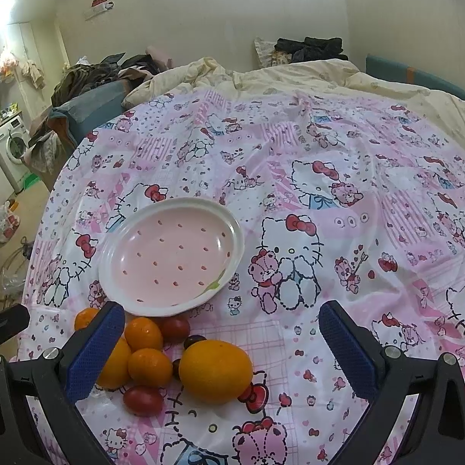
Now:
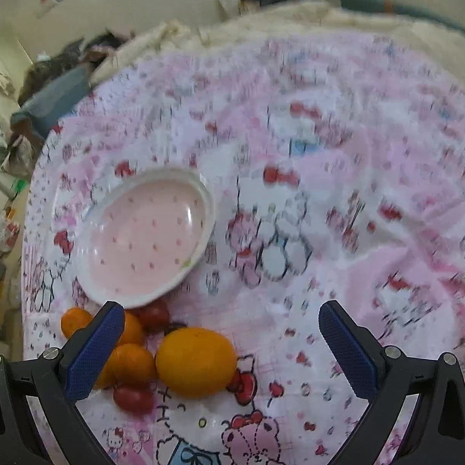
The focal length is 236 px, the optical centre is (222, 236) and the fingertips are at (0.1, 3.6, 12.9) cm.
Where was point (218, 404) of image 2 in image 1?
[230, 411]
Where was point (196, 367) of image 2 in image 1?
[220, 371]
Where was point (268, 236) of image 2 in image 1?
[286, 273]
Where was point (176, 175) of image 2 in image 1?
[207, 207]
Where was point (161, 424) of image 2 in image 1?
[170, 428]
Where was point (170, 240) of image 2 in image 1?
[196, 264]
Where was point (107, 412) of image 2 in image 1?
[110, 413]
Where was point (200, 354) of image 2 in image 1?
[224, 362]
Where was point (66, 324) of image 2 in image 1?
[80, 322]
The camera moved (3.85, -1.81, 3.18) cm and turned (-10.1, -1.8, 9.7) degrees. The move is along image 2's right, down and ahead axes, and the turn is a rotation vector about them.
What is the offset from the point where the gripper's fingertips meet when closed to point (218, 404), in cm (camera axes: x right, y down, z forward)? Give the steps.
Match in image 1: (230, 411)
Lens distortion: noticeable, but triangulation still works here
Without the rotation = (230, 411) rotated by (10.1, 1.8, -9.7) degrees = (259, 350)
Parallax in y = 350 − 404 = -54 px
Pixels from centre = 350 − 236 = 114 px
Depth = (focal length × move down − pixels from centre × move ahead) ÷ parallax = (236 × (-1.81) − 114 × 3.18) ÷ (-54) = (-427.16 − 362.52) ÷ (-54) = -789.68 ÷ (-54) = 14.6 cm
Right of the camera ≈ -0.2 cm
Down from the camera ≈ 12.7 cm
Offset = (right, down, depth) − fingertips = (-0.2, 12.7, 14.6) − (0.1, 3.6, 12.9) = (-0.3, 9.1, 1.7) cm
Between the fingers? no
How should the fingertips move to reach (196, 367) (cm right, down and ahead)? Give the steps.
Match in image 1: (220, 371)
Lens distortion: too large to triangulate
Estimated depth ≈ 14.9 cm
Right of the camera ≈ -1.8 cm
Down from the camera ≈ 9.3 cm
Offset = (right, down, depth) − fingertips = (-1.8, 9.3, 14.9) − (0.1, 3.6, 12.9) = (-1.9, 5.7, 2.0) cm
Between the fingers? no
